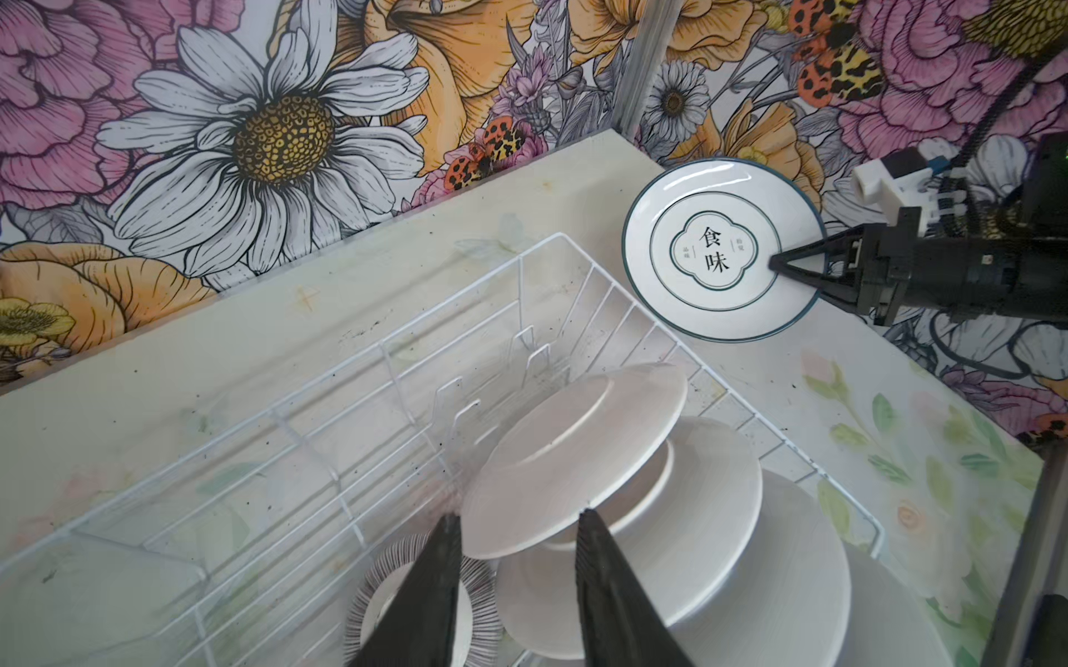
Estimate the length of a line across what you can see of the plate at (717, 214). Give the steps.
Real span ≈ 19.3 cm
Edge pixels: (710, 340), (734, 160)
Apparent span = √((734 − 710)² + (340 − 160)²) = 182 px
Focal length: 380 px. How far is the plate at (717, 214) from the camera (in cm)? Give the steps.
Depth = focal length × real span ÷ apparent span = 380 × 19.3 ÷ 182 = 40.3 cm
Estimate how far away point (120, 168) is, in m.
0.32
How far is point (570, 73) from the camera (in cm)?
57.8
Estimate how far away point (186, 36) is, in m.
0.29
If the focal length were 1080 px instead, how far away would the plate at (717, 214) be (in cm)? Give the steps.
Depth = focal length × real span ÷ apparent span = 1080 × 19.3 ÷ 182 = 114.5 cm
